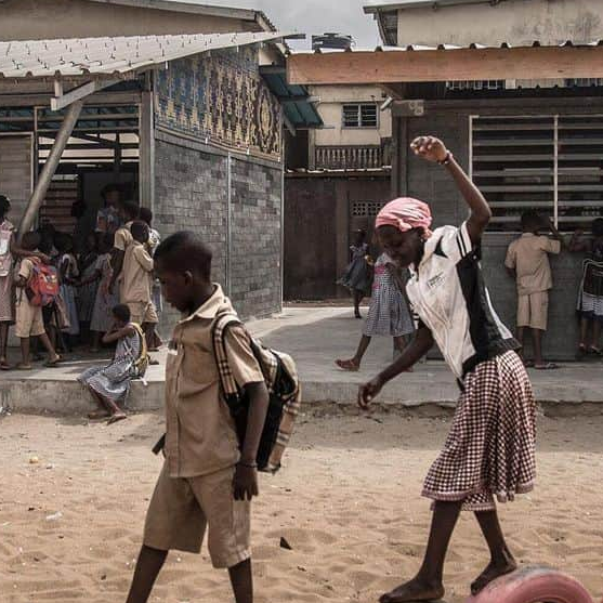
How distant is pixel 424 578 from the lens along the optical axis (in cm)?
416

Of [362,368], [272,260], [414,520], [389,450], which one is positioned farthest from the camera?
[272,260]

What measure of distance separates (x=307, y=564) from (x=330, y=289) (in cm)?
1879

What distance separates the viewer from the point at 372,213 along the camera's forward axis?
2367 cm

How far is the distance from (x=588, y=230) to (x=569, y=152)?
2.64 ft

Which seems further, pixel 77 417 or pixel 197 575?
pixel 77 417

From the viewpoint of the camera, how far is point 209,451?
3500 millimetres

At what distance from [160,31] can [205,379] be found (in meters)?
17.8

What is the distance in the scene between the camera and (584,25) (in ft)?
75.5

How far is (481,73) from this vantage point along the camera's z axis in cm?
965

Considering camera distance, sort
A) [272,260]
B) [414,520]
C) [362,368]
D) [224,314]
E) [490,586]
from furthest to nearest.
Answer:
[272,260] → [362,368] → [414,520] → [490,586] → [224,314]

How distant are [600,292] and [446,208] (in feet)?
5.57

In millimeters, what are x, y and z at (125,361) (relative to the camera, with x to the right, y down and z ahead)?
(-1545, 521, 9479)

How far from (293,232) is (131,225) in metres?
14.2

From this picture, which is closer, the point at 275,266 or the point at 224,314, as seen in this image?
the point at 224,314

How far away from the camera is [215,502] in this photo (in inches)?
139

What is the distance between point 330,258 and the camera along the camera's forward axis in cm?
2411

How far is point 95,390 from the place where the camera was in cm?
938

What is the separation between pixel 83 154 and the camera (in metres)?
17.2

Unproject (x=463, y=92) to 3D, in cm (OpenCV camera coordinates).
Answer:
(167, -216, 1134)

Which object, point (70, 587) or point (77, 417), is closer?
point (70, 587)

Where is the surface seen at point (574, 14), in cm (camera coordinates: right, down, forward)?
(566, -599, 2300)

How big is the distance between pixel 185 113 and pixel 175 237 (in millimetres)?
8937
